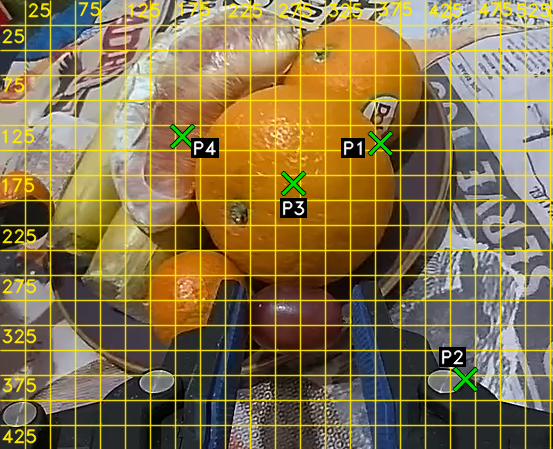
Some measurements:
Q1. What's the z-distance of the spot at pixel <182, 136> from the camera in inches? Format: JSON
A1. {"result_in": 6.3}

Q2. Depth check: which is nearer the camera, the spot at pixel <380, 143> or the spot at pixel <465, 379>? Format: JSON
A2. {"result": "spot at pixel <465, 379>"}

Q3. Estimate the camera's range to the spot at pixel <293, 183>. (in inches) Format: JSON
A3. {"result_in": 4.9}

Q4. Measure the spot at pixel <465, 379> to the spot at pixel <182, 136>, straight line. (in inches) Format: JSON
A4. {"result_in": 4.9}

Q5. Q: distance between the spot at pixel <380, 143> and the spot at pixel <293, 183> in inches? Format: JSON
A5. {"result_in": 1.3}

